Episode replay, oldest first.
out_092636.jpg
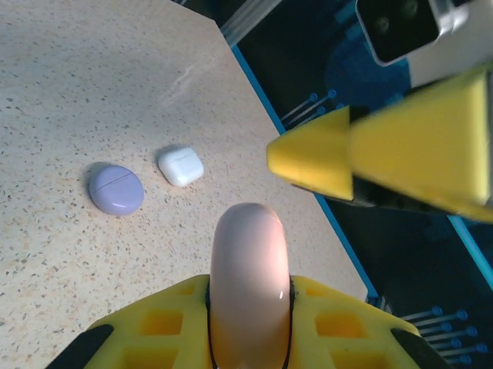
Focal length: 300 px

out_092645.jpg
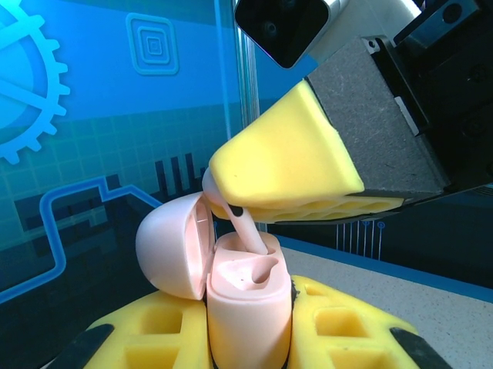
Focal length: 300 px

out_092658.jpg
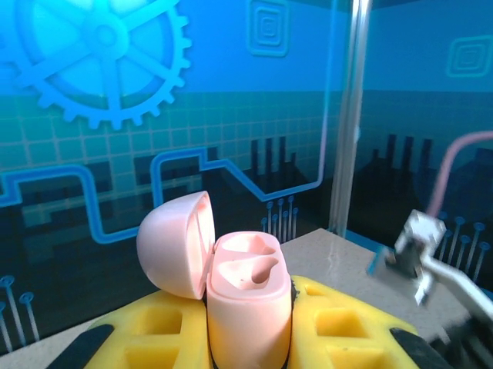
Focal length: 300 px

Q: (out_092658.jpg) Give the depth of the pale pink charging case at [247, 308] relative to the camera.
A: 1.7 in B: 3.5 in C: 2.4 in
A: C
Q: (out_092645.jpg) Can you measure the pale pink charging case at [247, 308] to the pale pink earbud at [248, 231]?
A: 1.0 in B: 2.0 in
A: A
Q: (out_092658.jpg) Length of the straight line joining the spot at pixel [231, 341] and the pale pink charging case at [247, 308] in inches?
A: 0.4 in
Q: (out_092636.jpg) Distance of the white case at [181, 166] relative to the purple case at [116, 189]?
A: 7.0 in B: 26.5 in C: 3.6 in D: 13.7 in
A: C
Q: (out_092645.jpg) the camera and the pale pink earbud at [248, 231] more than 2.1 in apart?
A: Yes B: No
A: A
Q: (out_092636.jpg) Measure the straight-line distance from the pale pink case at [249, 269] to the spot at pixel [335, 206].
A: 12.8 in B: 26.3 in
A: B
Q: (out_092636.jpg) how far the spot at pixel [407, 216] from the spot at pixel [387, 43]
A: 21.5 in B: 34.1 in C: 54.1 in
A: A
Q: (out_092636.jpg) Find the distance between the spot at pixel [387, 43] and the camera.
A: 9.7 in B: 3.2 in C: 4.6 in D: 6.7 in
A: D
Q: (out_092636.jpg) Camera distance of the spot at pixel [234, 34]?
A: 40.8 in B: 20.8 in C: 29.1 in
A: C
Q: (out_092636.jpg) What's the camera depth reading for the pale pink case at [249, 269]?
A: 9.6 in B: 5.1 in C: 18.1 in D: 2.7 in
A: D
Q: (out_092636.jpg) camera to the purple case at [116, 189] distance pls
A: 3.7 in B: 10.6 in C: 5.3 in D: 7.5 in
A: B
